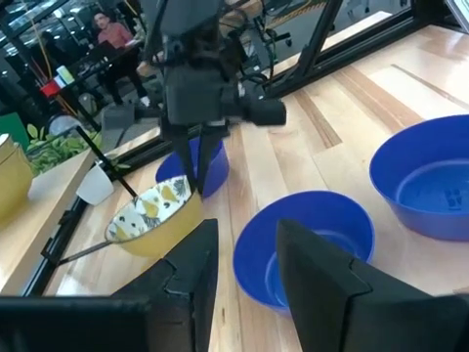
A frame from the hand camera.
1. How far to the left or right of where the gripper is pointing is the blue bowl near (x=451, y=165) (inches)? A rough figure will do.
8 inches right
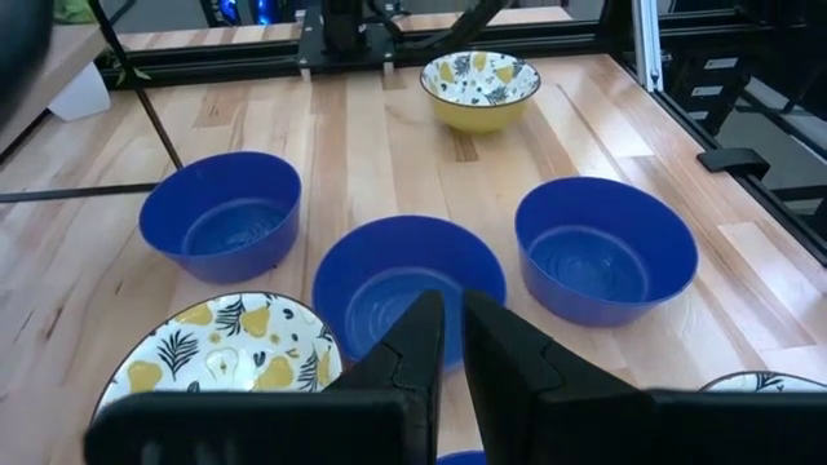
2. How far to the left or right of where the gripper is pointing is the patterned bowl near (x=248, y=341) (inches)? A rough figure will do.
5 inches left
